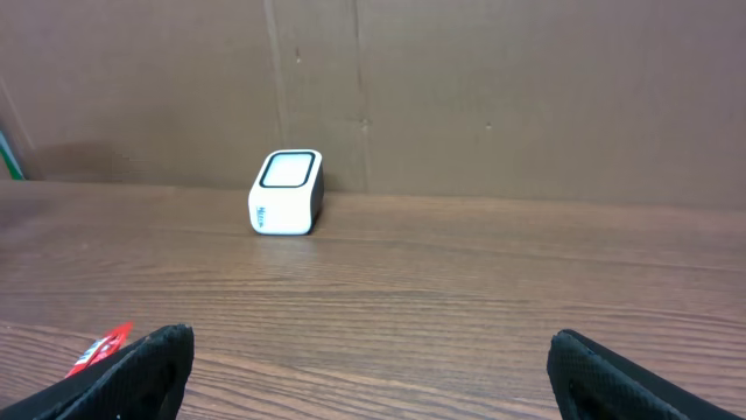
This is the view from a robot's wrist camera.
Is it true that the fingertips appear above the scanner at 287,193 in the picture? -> Nope
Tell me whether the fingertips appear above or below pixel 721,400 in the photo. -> Above
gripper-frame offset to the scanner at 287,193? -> 0.116 m to the left, then 0.125 m down, then 0.408 m forward
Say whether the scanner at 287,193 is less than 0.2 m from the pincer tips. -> Nope
